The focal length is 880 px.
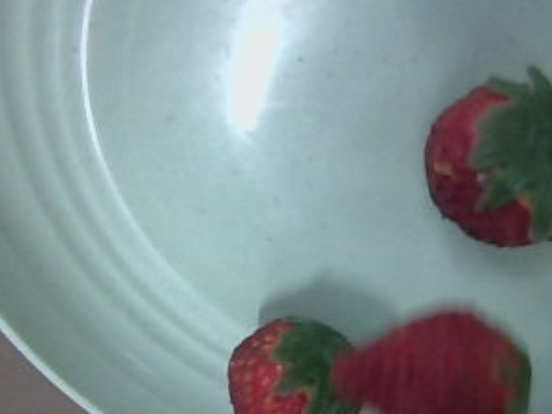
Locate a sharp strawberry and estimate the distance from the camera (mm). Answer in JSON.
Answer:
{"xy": [287, 381], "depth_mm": 195}

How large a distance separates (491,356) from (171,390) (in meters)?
0.084

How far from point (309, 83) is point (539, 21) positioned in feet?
0.150

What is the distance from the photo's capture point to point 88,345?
215mm

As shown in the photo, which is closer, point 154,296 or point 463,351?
point 463,351

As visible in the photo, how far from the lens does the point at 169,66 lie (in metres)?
0.180

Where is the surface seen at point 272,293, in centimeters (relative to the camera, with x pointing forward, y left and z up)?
(20.8, 0.1, -2.0)

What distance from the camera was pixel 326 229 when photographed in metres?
0.194

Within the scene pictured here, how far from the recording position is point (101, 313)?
214mm

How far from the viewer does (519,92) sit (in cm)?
15.9

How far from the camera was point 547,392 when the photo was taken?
20.1 centimetres

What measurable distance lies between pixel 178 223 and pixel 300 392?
0.154ft

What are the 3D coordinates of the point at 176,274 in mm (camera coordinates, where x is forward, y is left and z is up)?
(211, 23, -16)

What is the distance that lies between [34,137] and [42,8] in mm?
29

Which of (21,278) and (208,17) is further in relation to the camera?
(21,278)

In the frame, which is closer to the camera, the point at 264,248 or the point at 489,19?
the point at 489,19

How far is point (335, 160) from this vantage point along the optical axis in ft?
0.603

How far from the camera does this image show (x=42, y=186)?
198mm
